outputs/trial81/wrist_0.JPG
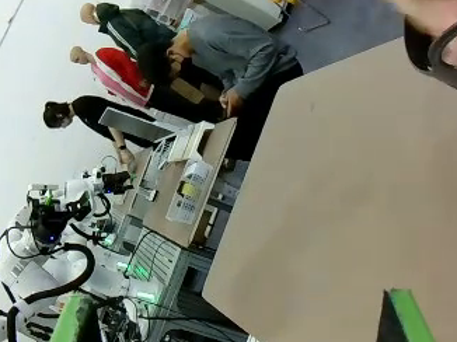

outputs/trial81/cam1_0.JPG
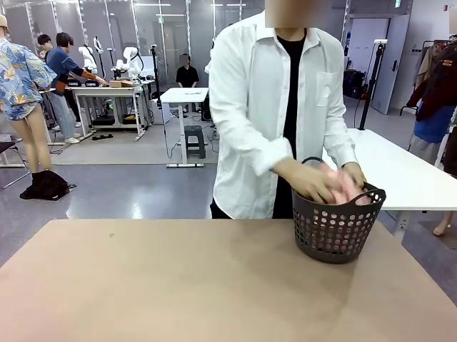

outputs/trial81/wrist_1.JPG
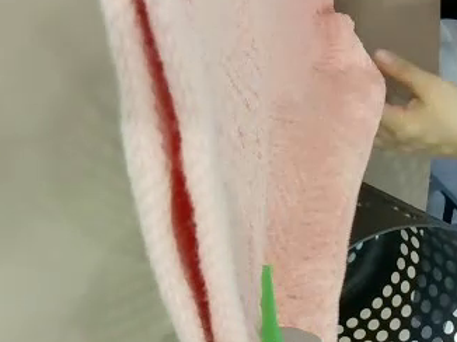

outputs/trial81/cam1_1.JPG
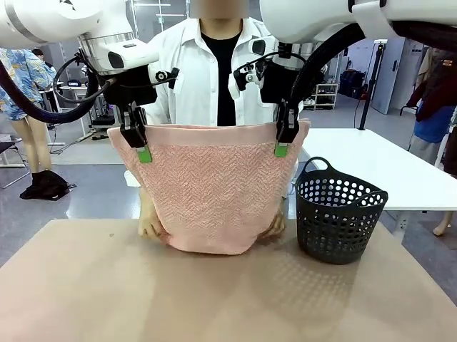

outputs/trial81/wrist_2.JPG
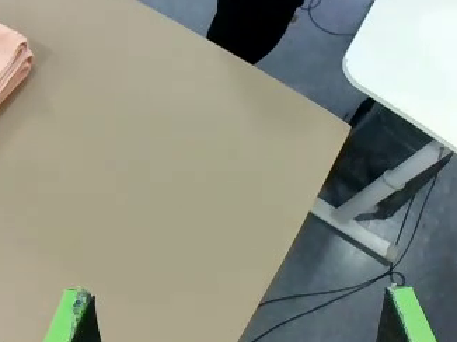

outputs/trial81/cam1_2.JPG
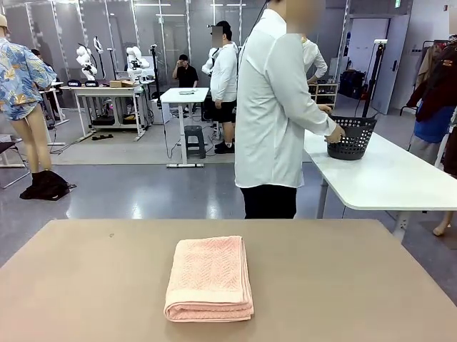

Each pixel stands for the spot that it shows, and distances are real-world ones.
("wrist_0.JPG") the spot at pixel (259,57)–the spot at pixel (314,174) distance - 163 cm
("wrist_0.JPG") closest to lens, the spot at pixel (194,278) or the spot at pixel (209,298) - The spot at pixel (209,298)
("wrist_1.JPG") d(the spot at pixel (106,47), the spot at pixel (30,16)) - 8 cm
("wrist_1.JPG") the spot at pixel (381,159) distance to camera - 57 cm
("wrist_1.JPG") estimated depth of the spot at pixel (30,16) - 44 cm
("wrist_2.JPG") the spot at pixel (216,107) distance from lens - 82 cm
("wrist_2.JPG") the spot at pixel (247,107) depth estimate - 83 cm
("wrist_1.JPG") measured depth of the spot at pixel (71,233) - 53 cm
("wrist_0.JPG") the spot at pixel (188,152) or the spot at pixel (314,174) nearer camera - The spot at pixel (314,174)
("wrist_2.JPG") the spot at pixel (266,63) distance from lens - 189 cm
